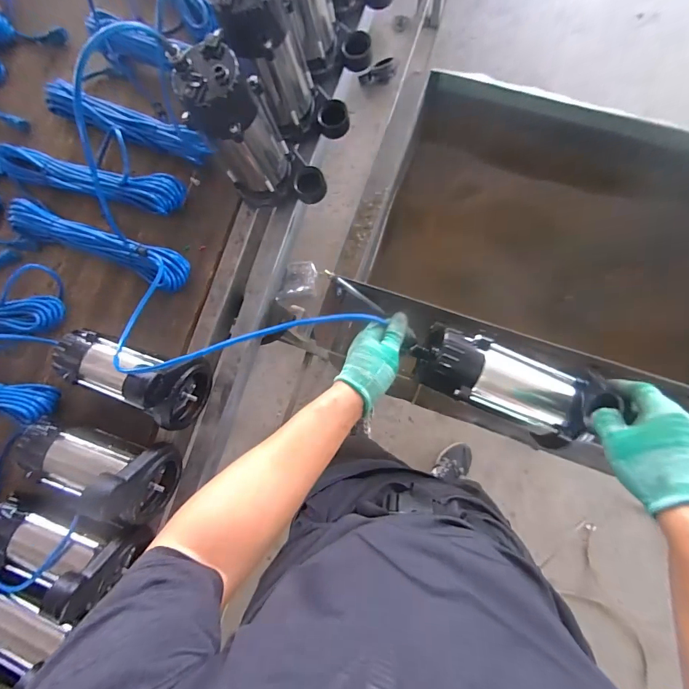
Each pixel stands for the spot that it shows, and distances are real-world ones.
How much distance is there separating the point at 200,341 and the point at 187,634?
1.517ft

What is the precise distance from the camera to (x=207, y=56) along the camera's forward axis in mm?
436

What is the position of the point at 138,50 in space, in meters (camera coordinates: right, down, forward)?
(-0.393, -0.561, 0.692)

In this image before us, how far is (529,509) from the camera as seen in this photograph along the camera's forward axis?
1.239 metres

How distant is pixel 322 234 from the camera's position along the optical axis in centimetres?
144.5

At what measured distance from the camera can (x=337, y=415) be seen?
417 millimetres

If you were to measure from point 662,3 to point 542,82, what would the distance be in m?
0.418

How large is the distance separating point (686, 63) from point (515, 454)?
1650 mm

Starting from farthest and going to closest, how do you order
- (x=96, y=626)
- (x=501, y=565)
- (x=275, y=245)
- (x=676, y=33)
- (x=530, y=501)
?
1. (x=676, y=33)
2. (x=530, y=501)
3. (x=275, y=245)
4. (x=501, y=565)
5. (x=96, y=626)

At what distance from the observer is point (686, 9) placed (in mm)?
1351

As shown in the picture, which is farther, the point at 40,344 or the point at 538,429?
the point at 40,344

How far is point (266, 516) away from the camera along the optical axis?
0.350 meters

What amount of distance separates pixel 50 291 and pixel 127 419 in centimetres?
28.3

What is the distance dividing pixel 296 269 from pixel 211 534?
1.191m

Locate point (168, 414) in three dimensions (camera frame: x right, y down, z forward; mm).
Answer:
(-261, 104, 539)

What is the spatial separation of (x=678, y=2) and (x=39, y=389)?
2336 mm

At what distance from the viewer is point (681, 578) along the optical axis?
31.4 centimetres

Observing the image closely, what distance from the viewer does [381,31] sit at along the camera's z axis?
59.53 inches

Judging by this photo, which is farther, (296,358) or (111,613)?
(296,358)

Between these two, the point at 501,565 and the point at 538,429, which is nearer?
the point at 501,565

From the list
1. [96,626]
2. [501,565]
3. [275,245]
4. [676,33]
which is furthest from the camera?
[676,33]

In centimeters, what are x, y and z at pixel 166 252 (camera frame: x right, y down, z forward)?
(-31.2, -16.1, 63.7)

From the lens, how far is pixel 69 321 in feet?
2.173
